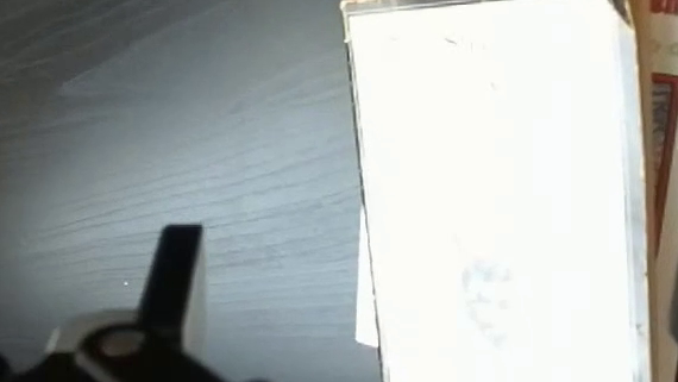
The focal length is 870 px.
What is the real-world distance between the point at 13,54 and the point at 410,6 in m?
0.24

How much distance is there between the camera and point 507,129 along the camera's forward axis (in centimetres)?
32.5

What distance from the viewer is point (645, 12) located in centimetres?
31.9

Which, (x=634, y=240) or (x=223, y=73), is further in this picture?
(x=223, y=73)

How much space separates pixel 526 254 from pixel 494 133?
4.8 cm

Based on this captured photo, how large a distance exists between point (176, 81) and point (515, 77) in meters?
0.18

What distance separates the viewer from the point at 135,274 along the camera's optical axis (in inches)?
18.49

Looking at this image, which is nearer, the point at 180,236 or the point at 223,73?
the point at 180,236

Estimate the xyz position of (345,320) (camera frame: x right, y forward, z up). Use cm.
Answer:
(0.3, 42.2, -6.2)

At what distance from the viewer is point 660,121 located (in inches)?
13.20

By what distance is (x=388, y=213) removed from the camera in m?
0.36

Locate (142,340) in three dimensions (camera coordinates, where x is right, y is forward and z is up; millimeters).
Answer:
(-26, 115, -20)

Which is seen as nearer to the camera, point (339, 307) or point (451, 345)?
point (451, 345)

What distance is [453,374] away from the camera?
364 millimetres

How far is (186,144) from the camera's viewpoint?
0.43 meters

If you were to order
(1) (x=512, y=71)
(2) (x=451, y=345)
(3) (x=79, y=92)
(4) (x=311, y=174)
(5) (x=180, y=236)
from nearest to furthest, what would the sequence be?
(5) (x=180, y=236), (1) (x=512, y=71), (2) (x=451, y=345), (4) (x=311, y=174), (3) (x=79, y=92)

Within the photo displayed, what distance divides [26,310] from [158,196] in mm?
135

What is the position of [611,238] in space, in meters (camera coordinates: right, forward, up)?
(0.097, 0.322, -0.017)

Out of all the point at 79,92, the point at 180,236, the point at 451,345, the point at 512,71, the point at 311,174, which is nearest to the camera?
the point at 180,236

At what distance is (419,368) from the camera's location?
0.37 meters

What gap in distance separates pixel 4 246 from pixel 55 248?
42 millimetres

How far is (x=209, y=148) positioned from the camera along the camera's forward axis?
0.42 m
